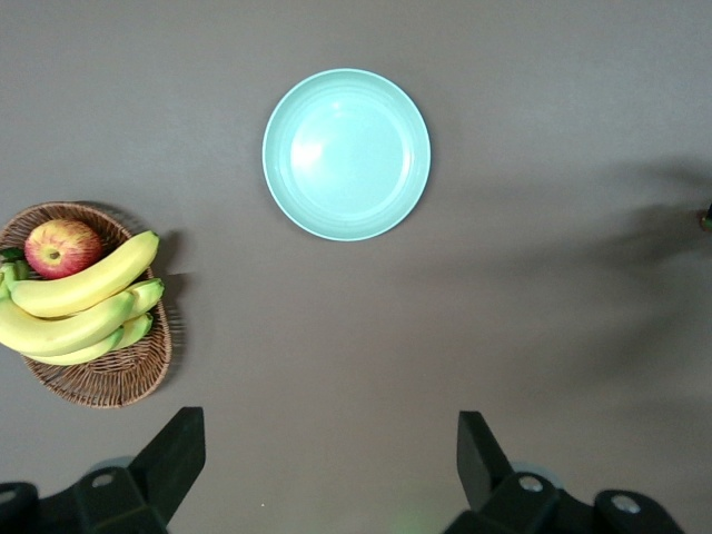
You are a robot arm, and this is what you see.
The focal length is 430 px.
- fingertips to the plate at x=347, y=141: 42.2 centimeters
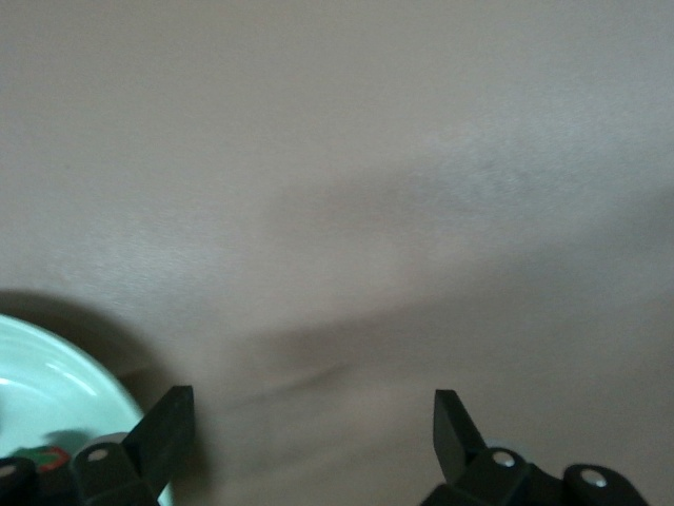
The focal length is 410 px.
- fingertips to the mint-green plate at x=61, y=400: 12.8 centimeters
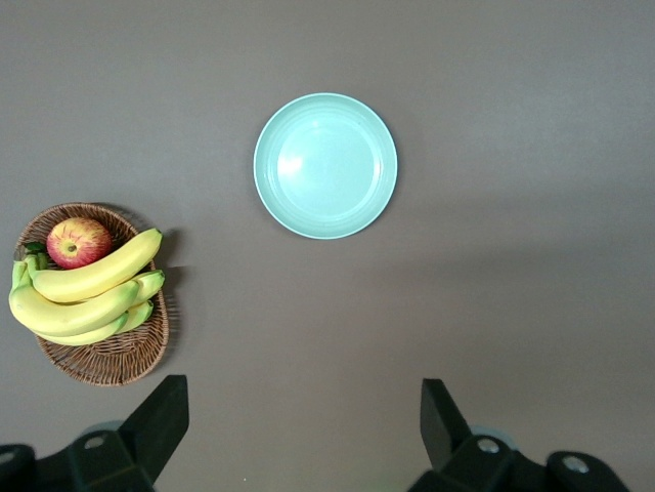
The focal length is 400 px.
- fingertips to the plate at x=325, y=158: 44.4 centimeters
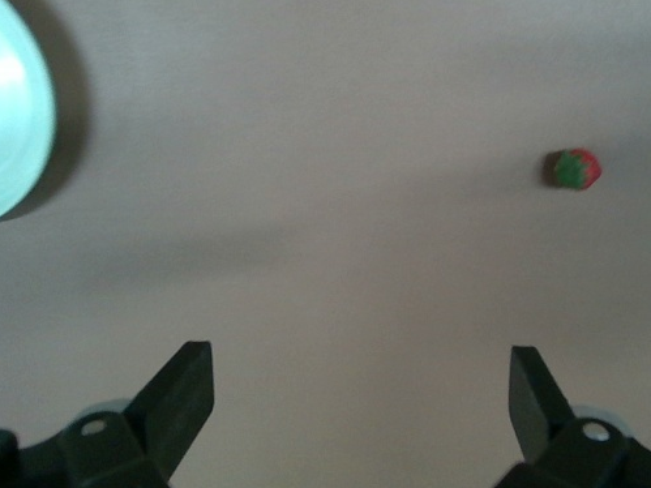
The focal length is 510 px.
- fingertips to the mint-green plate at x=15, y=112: 33.5 centimeters
